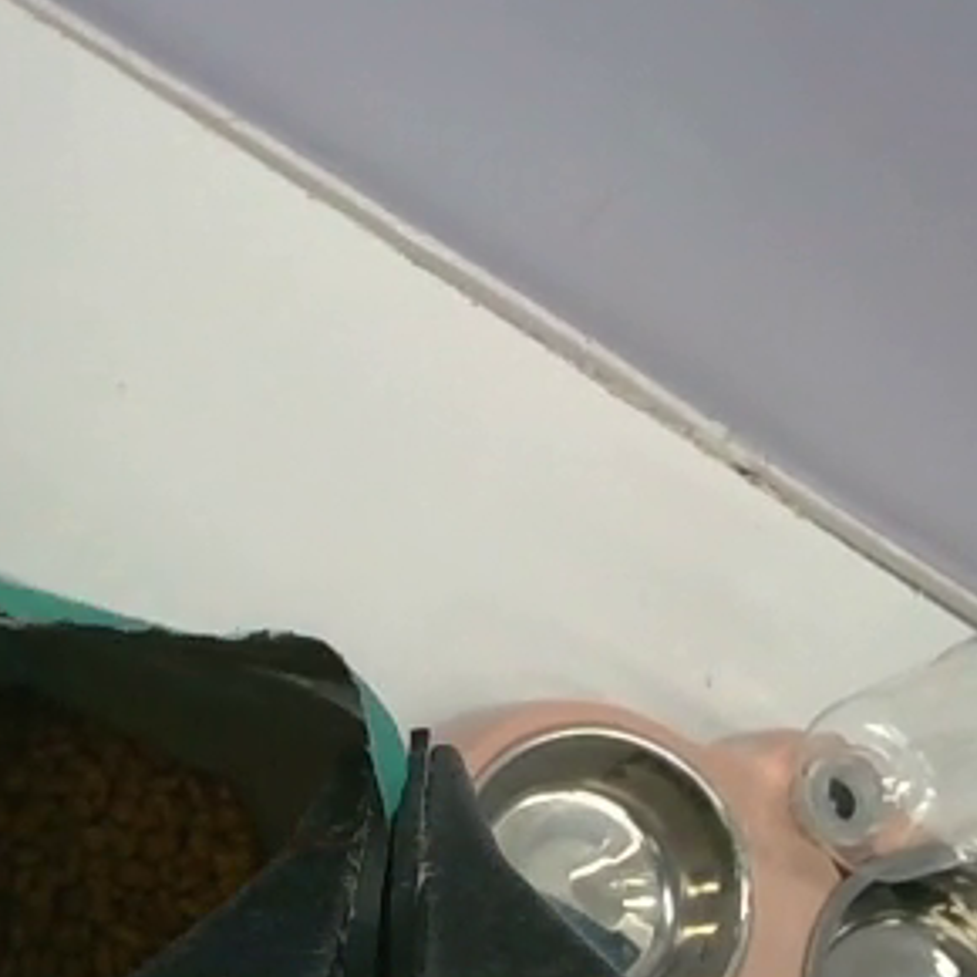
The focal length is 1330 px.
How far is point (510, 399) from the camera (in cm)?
60.8
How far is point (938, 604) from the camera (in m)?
0.64
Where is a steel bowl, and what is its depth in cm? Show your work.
Position in the image: (611, 827)
Opposite edges: (523, 741), (740, 952)
Apparent span = √((740 - 523)² + (952 - 741)²) = 303 px
Actual span ≈ 11.1 cm
Depth = focal length × actual span / apparent span = 1330 × 11.1 / 303 = 48.7 cm
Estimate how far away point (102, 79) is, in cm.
60.1
